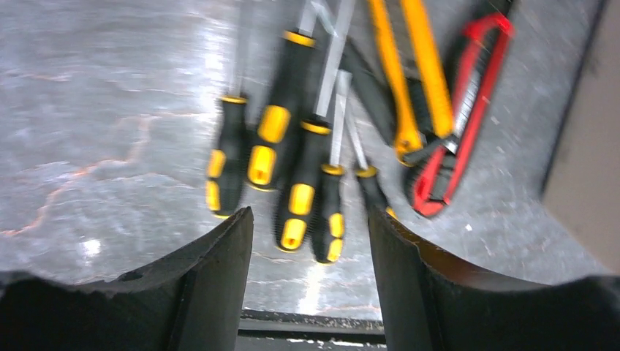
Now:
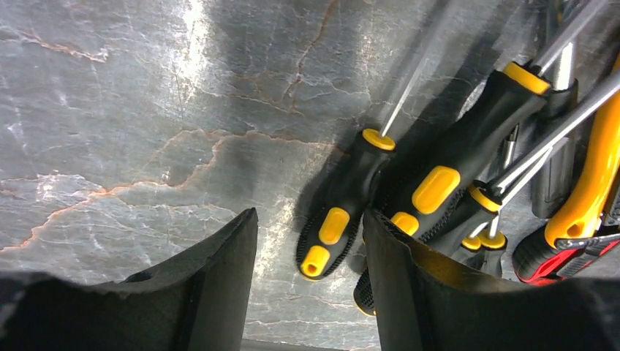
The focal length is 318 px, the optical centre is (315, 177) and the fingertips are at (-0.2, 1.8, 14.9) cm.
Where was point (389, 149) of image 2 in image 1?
[242, 103]
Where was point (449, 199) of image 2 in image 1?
[289, 130]
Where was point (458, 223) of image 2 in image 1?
[301, 148]
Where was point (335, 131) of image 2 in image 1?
[215, 103]
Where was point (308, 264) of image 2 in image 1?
[209, 199]
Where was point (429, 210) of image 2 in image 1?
[277, 140]
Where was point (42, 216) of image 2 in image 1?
[44, 197]
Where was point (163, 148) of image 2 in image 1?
[111, 132]
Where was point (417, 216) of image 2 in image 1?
[272, 147]
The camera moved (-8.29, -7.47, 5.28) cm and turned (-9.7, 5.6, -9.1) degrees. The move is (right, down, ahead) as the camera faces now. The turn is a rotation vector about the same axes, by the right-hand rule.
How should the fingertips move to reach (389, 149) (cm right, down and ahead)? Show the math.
Match in image 1: (242, 103)
Lens distortion: small
With the camera's turn undone = (242, 103) rotated by (9.7, -5.6, 9.1) degrees = (221, 26)
Disparity in x = 221 - 389 = -168 px
Pixels from centre = 221 - 315 = -94 px
Depth = (focal length × move right - pixels from centre × move ahead) / disparity = (318 × (-8.29) - (-94) × 5.28) / (-168) = (-2636.22 - (-496.32)) / (-168) = -2139.9 / (-168) = 12.7 cm
Right of the camera = (x - centre x) × depth / focal length = (389 - 315) × 12.7 / 318 = 3.0 cm
Down from the camera = (y - centre y) × depth / focal length = (149 - 177) × 12.7 / 318 = -1.1 cm
From the fingertips = (right, down, depth) - fingertips = (3.0, -1.1, 12.7) - (-0.2, 1.8, 14.9) = (3.2, -2.9, -2.2) cm
Between the fingers? no
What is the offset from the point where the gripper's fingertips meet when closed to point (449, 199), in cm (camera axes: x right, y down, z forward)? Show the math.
Match in image 1: (289, 130)
Lens distortion: small
With the camera's turn undone = (289, 130) rotated by (9.7, -5.6, 9.1) degrees = (268, 66)
Disparity in x = 268 - 449 = -181 px
Pixels from centre = 268 - 315 = -47 px
Depth = (focal length × move right - pixels from centre × move ahead) / disparity = (318 × (-8.29) - (-47) × 5.28) / (-181) = (-2636.22 - (-248.16)) / (-181) = -2388.06 / (-181) = 13.2 cm
Right of the camera = (x - centre x) × depth / focal length = (449 - 315) × 13.2 / 318 = 5.6 cm
Down from the camera = (y - centre y) × depth / focal length = (199 - 177) × 13.2 / 318 = 0.9 cm
From the fingertips = (right, down, depth) - fingertips = (5.6, 0.9, 13.2) - (-0.2, 1.8, 14.9) = (5.8, -0.9, -1.7) cm
Between the fingers? no
